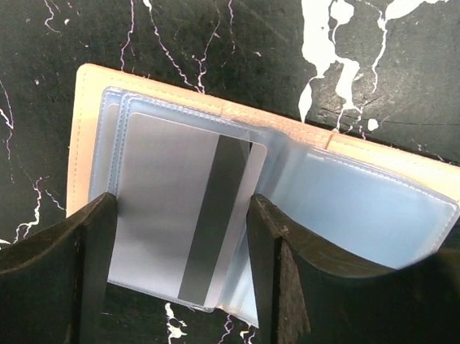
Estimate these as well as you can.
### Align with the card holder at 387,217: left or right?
To bring the tool in line with the card holder at 387,217, nudge it right.

